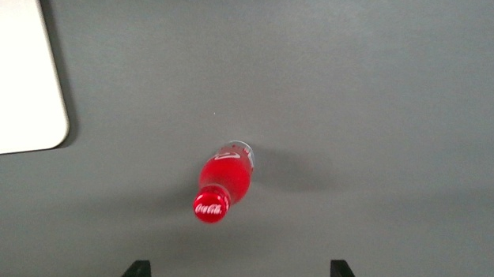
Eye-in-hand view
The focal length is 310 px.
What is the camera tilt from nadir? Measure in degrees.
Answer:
approx. 8°
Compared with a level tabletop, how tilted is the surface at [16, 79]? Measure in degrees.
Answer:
approx. 1°
